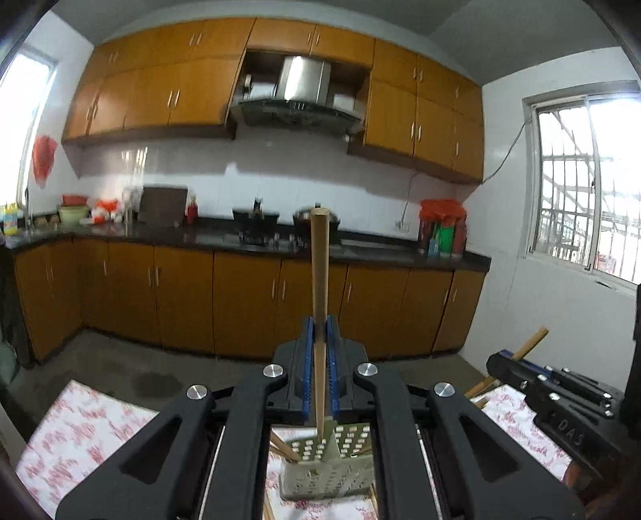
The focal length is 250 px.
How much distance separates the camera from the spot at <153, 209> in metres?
1.58 m.
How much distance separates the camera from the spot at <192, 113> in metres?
1.23 m.
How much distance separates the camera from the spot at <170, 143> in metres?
1.56 m.
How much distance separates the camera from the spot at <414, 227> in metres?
2.06 m.
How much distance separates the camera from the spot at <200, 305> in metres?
1.31 m.
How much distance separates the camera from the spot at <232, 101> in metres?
1.29 m.
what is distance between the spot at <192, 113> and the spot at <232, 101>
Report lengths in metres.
0.27 m.
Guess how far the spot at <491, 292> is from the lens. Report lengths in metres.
1.56 m.
